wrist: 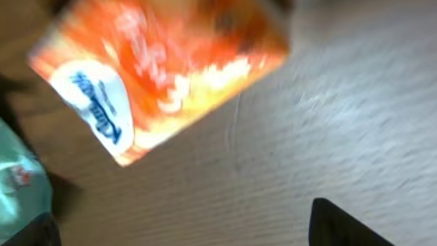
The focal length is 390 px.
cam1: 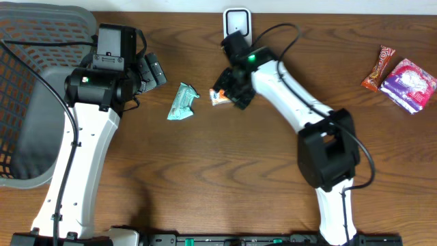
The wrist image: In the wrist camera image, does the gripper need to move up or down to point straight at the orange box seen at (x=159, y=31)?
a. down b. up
b. up
